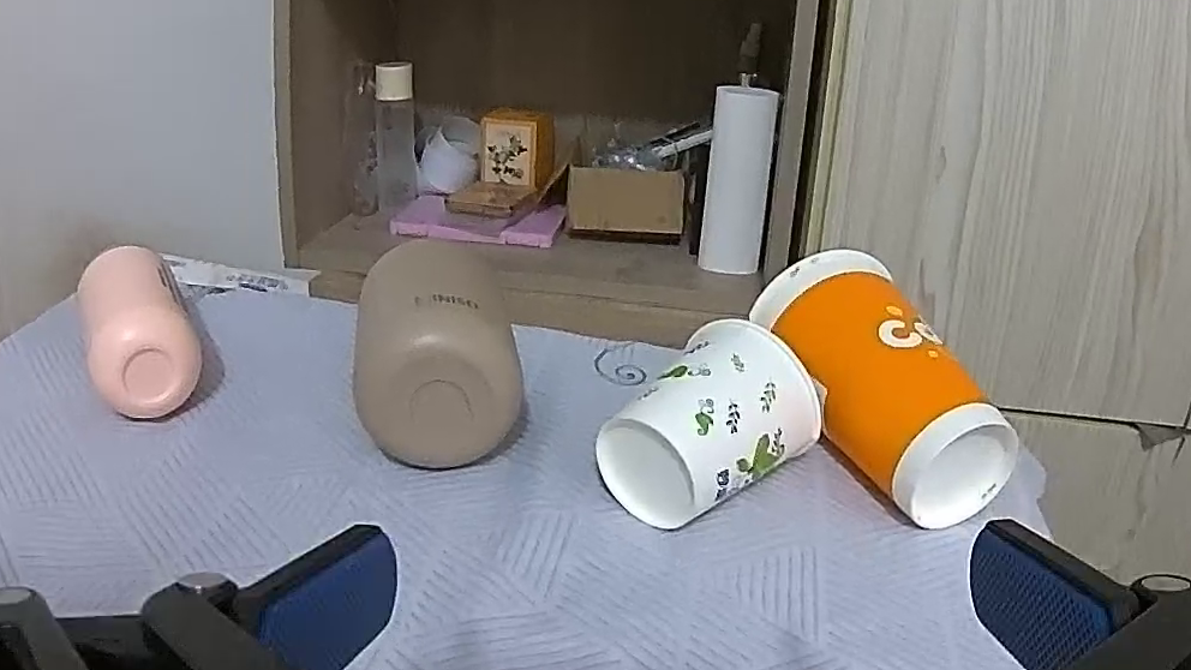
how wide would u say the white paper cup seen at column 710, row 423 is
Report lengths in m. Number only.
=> 0.059
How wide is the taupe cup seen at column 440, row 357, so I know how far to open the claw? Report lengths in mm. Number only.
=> 72
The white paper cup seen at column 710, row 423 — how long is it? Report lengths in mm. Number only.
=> 100
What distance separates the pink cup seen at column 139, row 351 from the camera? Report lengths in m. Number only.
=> 0.372
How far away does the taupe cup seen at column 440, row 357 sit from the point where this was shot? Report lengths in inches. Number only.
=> 14.3
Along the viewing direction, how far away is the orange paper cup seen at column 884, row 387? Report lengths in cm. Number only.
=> 39.0
